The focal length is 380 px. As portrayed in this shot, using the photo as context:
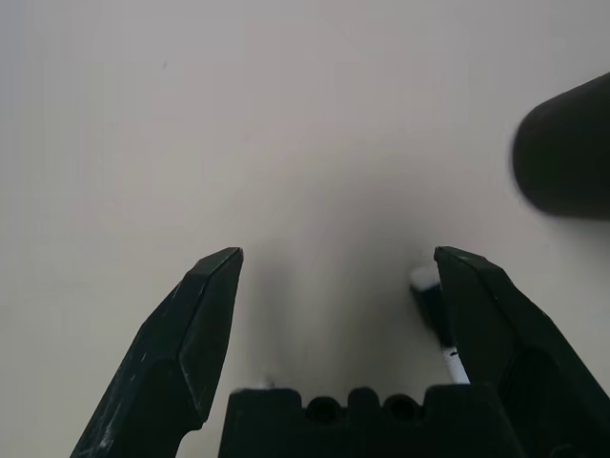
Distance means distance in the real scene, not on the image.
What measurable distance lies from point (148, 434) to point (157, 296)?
0.105m

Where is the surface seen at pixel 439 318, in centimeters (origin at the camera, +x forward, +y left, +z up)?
(18.1, -6.8, -4.4)

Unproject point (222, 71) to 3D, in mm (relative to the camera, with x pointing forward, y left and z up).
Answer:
(165, 33, 68)

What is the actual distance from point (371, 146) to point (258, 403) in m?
0.140

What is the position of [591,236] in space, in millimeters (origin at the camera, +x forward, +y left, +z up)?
(195, -153, -5)

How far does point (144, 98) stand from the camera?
161 mm

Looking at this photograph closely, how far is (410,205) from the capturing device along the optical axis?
0.181 m

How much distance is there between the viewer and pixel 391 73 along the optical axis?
0.176 metres

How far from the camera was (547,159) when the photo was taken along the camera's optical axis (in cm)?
17.0

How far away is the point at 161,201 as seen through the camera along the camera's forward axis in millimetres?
164

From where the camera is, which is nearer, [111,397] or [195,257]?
[111,397]

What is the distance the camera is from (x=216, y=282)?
99mm

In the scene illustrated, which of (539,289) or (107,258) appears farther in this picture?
(539,289)

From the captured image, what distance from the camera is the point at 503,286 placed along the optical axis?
92 mm

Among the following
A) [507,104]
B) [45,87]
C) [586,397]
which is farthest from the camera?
[507,104]

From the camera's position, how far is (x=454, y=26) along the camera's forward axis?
180mm

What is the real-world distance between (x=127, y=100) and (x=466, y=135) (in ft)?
0.514

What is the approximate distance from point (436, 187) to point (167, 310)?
0.466 ft

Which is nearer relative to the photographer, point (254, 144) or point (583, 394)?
point (583, 394)

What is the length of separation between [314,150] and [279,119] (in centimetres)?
2.1

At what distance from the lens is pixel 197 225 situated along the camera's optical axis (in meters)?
0.167

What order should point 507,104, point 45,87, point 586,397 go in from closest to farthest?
point 586,397, point 45,87, point 507,104

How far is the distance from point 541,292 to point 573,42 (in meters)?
0.127
